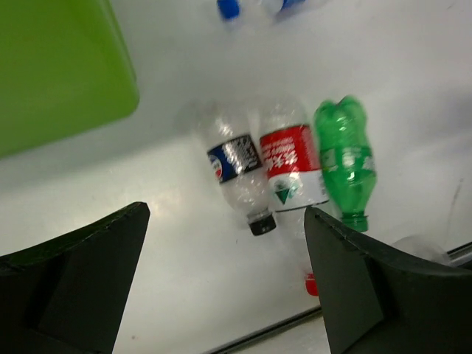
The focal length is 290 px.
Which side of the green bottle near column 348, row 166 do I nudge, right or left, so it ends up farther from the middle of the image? left
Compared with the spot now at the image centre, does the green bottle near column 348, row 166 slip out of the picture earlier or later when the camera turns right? later
